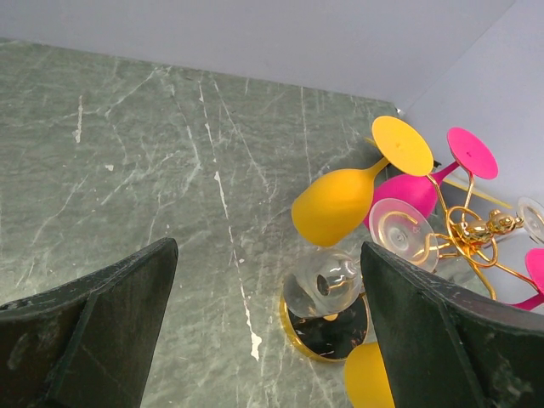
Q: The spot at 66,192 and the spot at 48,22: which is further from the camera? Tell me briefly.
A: I'd go with the spot at 48,22.
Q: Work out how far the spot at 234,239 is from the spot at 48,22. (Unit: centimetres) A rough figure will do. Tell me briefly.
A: About 50 cm apart.
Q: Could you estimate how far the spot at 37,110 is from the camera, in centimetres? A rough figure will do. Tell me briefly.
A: Approximately 53 cm.
